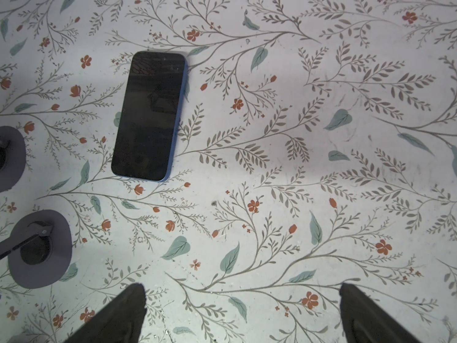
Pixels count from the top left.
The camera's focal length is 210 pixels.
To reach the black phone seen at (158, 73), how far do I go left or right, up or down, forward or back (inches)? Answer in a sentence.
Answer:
Move 3.9 inches to the left, 3.2 inches up and 8.4 inches forward.
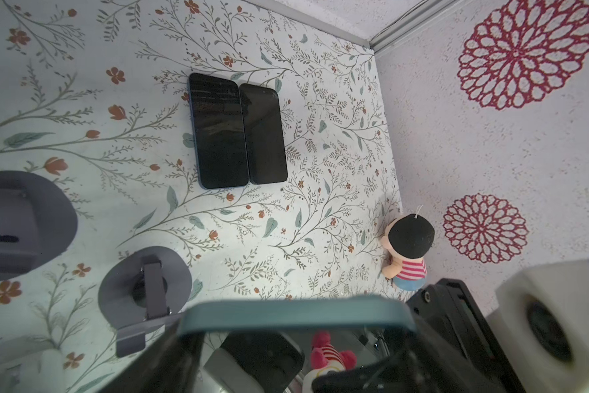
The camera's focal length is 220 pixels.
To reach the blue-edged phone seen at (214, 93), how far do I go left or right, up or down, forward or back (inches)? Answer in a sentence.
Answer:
Move 4.6 inches to the left, 2.4 inches up and 10.9 inches forward.
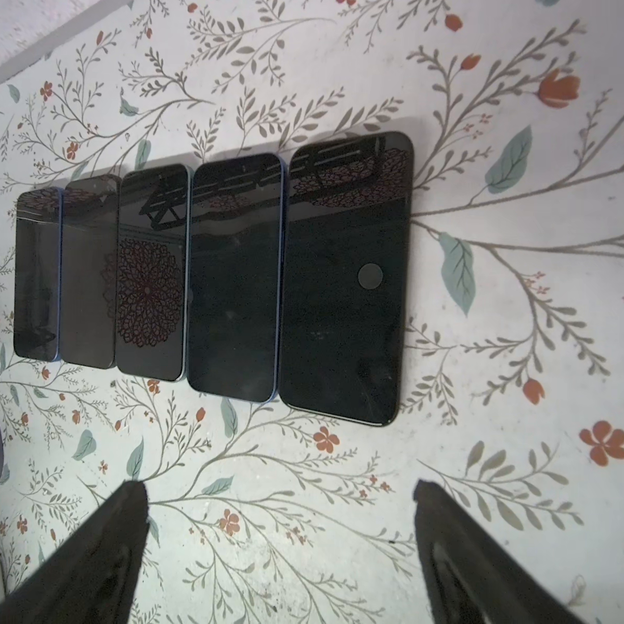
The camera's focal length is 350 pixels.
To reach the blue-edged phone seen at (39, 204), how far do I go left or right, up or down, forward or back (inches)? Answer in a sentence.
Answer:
Move 8.6 inches to the left, 0.7 inches up and 10.5 inches forward.
